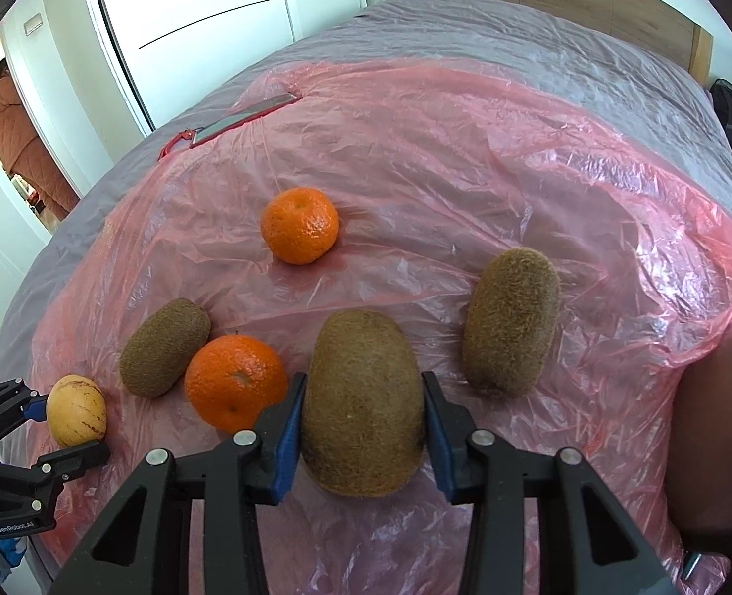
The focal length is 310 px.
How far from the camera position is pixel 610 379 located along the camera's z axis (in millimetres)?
108

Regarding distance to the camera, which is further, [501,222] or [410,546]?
[501,222]

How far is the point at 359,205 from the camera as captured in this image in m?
0.181

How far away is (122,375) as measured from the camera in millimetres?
134

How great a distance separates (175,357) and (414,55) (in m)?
0.530

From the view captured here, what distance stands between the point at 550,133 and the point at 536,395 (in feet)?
0.734

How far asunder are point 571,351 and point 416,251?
96mm

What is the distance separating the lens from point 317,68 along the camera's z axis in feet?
1.229

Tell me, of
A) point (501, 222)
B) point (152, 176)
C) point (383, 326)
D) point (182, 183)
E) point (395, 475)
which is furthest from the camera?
point (152, 176)

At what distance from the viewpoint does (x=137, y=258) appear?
0.632ft

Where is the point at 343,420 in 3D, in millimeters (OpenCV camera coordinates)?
(-7, 37, 86)

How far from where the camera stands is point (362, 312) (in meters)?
0.113

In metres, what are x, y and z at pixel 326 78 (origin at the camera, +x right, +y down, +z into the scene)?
(-0.053, -0.300, 0.337)

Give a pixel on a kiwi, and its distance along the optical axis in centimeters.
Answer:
(363, 405), 8.7 centimeters

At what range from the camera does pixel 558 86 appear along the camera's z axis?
0.303 m

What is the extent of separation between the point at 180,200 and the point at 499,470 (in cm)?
27.9

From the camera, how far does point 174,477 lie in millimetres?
59

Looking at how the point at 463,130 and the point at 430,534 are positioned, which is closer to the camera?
the point at 430,534
